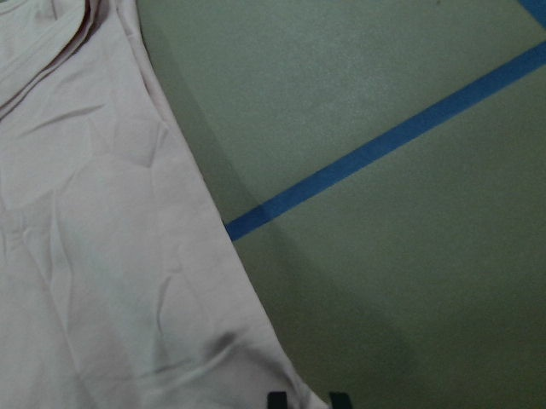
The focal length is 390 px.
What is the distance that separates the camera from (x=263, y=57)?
0.733ft

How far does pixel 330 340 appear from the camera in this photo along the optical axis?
17.6cm

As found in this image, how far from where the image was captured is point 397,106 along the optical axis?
0.196 meters

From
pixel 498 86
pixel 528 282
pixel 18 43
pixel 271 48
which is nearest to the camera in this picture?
pixel 528 282

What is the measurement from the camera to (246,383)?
0.579 feet

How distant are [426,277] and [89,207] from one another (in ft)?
0.604

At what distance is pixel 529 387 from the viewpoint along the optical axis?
0.153 metres

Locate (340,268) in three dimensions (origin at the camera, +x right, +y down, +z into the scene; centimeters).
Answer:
(3.1, 3.0, 18.3)

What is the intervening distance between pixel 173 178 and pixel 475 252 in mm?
152

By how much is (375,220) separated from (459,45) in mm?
98

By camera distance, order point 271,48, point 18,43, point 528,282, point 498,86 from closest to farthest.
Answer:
point 528,282 → point 498,86 → point 271,48 → point 18,43

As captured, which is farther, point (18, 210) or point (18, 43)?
point (18, 43)

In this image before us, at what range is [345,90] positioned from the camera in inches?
8.08

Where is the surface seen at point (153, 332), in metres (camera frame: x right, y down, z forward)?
(-0.060, 0.064, 0.194)

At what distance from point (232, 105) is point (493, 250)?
5.84 inches

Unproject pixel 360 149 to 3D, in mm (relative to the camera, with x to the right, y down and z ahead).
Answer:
(43, -27, 195)

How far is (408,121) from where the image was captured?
0.193m

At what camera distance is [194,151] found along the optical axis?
21.8 centimetres

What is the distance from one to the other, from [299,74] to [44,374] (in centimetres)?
21.0

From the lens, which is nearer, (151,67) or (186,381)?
(186,381)

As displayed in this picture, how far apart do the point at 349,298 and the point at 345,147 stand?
7.3cm

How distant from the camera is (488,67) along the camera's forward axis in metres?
0.189

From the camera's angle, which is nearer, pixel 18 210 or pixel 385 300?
pixel 385 300
